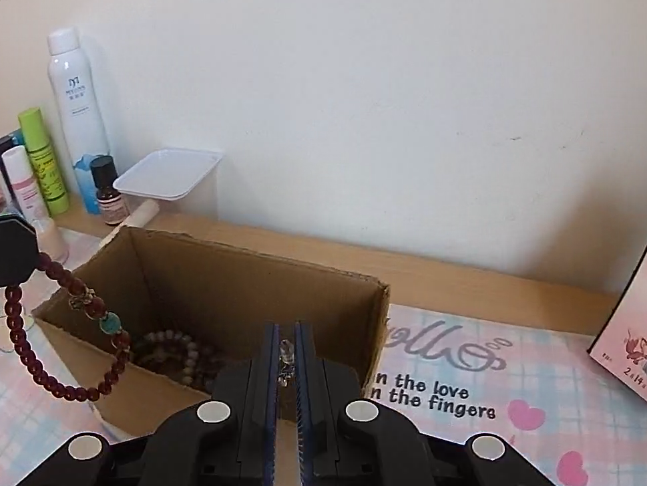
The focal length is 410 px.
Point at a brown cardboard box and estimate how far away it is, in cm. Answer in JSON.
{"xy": [212, 291], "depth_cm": 25.5}
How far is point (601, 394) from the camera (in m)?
0.23
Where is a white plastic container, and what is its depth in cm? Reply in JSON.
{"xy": [175, 176], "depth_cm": 38.9}
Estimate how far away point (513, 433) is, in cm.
22.6
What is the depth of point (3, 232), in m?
0.09
